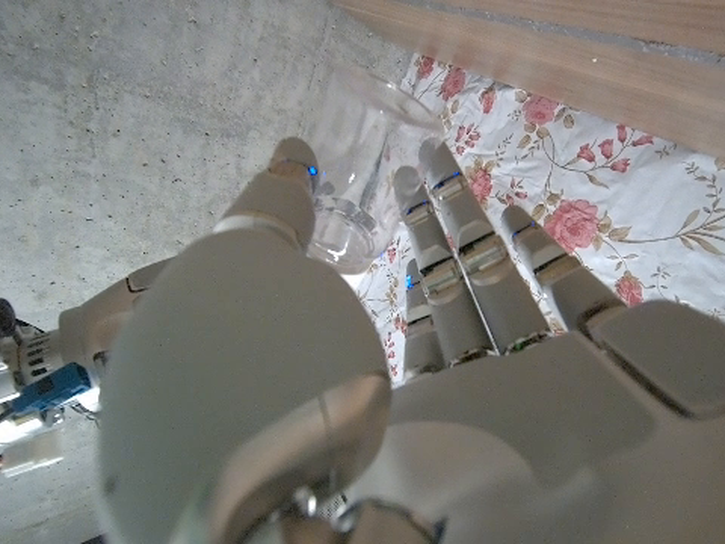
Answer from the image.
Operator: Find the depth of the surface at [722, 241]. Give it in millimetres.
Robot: 356 mm, roughly.
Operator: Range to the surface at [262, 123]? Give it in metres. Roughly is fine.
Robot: I'd say 0.77 m.
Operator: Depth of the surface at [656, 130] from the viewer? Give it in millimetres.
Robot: I'd say 381 mm.
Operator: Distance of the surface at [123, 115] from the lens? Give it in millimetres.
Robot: It's 650 mm away.
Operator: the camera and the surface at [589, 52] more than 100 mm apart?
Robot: yes
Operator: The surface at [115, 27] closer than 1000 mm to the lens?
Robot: yes
